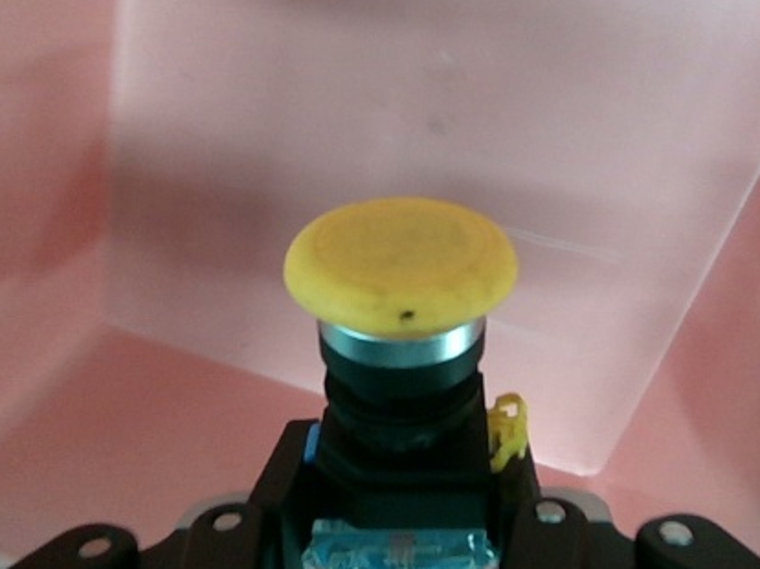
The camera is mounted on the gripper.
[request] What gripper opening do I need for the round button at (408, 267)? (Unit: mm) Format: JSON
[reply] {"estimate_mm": 43}
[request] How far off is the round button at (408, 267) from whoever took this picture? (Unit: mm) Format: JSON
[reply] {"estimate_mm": 130}
